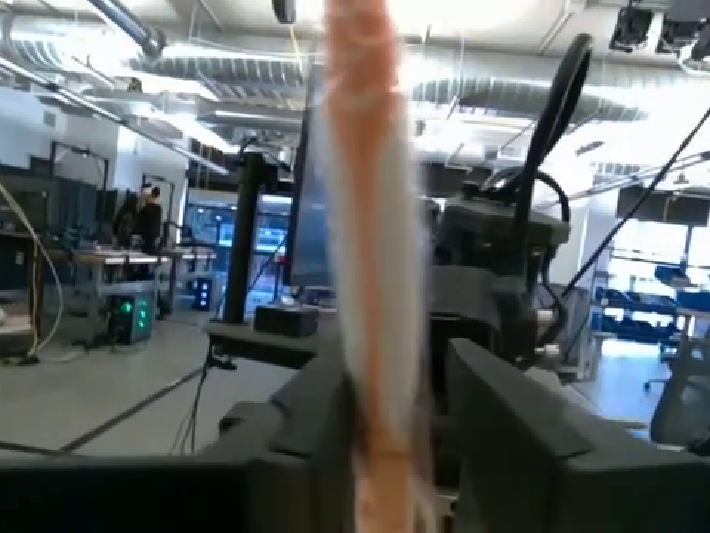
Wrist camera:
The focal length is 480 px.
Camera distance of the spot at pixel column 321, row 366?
8.8 cm.
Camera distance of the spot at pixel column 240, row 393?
343.8 cm.
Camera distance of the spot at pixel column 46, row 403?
294.4 cm.
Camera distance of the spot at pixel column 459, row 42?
396.9 cm.
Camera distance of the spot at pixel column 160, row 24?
419.6 cm.
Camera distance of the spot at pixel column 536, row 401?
7.3 cm.
